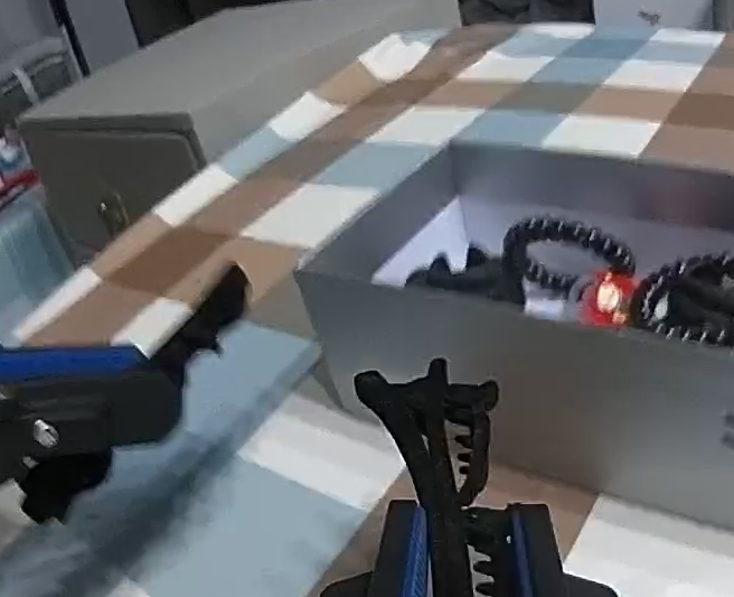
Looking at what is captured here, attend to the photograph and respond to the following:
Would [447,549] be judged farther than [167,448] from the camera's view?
No

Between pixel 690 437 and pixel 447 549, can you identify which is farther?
pixel 690 437

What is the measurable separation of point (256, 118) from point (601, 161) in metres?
0.359

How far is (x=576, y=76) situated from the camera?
493mm

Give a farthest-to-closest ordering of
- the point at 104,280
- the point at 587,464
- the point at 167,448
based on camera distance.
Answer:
the point at 104,280 > the point at 167,448 > the point at 587,464

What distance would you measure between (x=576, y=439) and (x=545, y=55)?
455 millimetres

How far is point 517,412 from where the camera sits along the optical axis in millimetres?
190

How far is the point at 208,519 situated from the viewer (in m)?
0.225

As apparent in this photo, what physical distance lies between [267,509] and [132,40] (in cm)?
297.4

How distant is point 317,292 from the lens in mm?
214

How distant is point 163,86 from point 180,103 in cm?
9.4

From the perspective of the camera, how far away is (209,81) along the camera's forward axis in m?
0.557

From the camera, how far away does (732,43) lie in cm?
50.5

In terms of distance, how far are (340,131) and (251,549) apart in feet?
1.167

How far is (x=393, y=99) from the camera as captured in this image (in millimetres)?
531

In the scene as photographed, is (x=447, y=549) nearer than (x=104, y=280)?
Yes

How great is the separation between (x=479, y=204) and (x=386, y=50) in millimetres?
381

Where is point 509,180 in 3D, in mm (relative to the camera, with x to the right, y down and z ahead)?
(55, -46, 263)

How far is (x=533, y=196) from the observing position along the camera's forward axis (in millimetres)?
259

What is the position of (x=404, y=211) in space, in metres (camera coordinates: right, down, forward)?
(0.014, -0.032, 0.255)

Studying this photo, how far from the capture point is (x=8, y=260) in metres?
0.834

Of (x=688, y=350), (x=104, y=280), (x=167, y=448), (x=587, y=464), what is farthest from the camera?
(x=104, y=280)

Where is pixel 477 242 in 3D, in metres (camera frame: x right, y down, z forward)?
(0.046, -0.024, 0.289)
